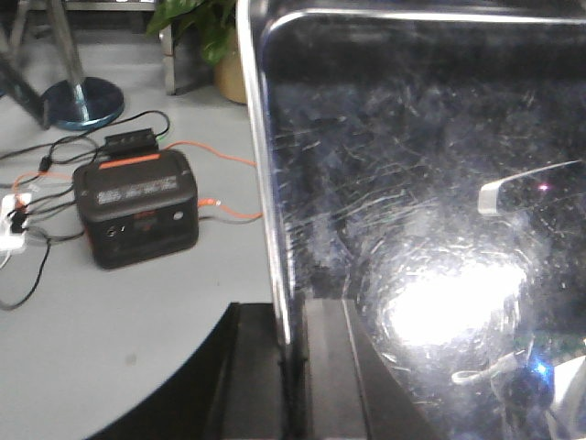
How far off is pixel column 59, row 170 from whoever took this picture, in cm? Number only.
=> 158
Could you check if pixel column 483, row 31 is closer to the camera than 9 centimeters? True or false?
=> false
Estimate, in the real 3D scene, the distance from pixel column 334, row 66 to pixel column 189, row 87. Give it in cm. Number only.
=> 185
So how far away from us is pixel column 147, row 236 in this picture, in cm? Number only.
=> 141
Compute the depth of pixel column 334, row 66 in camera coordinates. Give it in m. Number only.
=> 0.20
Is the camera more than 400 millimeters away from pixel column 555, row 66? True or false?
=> false
